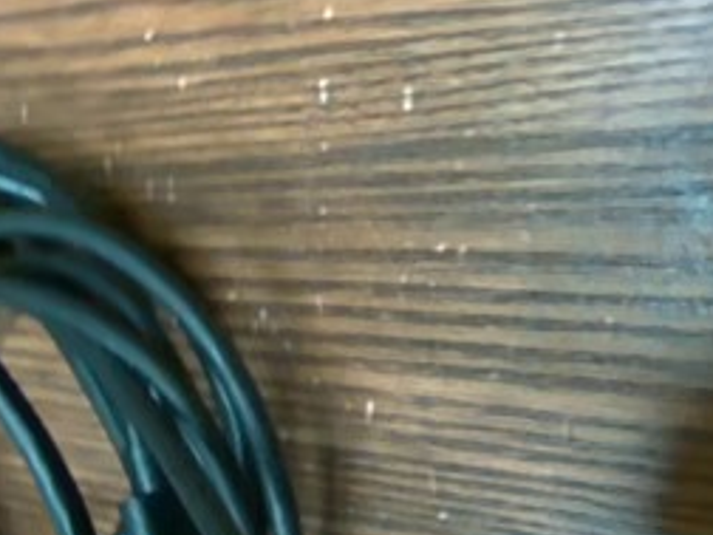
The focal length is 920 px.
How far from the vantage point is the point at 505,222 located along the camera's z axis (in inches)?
4.70

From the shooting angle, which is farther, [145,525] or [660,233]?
[145,525]

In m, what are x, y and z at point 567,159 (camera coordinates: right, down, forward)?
(0.026, -0.013, 0.115)

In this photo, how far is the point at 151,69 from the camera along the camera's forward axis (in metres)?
0.144

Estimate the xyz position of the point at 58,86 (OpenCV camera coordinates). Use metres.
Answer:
(-0.049, -0.030, 0.154)

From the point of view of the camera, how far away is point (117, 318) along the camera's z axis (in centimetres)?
13.8

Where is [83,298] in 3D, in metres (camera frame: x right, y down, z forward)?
(-0.042, 0.005, 0.142)

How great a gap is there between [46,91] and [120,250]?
0.117ft

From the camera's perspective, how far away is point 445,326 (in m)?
0.125

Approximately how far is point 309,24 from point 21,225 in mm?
55

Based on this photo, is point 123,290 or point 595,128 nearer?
point 595,128

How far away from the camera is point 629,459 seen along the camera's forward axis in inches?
4.51

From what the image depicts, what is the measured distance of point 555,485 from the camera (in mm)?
120

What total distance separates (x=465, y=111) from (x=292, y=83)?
0.087 feet

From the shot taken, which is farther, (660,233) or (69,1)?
(69,1)

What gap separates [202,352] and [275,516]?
26mm

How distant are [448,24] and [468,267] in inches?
1.22

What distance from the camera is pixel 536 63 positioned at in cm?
11.6

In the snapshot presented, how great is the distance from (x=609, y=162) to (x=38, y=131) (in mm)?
96

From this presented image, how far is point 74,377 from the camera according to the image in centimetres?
16.0

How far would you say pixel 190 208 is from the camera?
14.3 centimetres
